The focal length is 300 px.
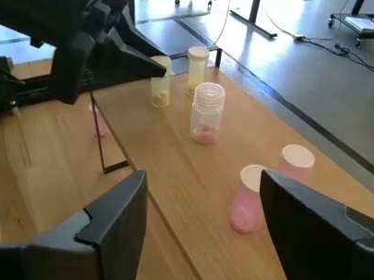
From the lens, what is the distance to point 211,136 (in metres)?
0.339

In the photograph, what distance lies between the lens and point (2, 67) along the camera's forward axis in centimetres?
63.0

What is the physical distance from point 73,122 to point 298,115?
181.9cm

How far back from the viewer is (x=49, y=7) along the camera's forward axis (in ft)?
0.872

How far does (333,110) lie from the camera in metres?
2.167

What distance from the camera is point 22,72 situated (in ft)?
2.226

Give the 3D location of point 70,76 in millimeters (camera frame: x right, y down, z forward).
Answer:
(-108, -59, 274)

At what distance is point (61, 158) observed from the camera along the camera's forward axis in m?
0.501

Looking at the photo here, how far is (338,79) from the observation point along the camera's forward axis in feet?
8.201

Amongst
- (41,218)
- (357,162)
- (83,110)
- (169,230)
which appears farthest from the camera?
(357,162)

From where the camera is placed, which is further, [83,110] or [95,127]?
[83,110]

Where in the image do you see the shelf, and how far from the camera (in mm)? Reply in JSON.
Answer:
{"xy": [184, 196], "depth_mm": 284}

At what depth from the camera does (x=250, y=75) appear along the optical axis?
8.032 feet

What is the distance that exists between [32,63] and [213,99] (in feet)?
1.927

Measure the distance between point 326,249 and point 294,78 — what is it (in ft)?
8.528

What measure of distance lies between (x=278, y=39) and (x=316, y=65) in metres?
0.541

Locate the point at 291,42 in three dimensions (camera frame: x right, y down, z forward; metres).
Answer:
(1.048, -0.981, 2.985)

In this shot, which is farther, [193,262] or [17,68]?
[17,68]
